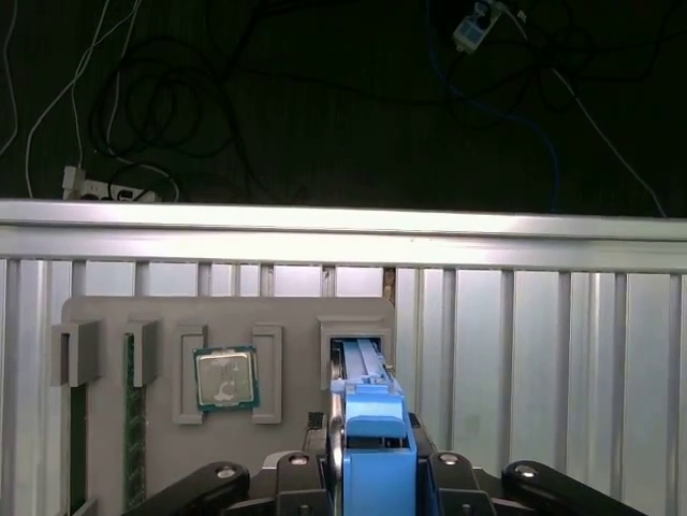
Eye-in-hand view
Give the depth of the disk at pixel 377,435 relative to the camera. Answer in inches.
4.9 in

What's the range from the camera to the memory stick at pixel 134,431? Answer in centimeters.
24.9 cm

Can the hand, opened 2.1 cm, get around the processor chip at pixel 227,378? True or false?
false

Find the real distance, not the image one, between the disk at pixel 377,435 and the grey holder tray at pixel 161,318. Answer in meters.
0.182 m

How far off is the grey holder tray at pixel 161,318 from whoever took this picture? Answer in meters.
0.259 m

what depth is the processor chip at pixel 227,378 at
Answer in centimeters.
25.2 cm

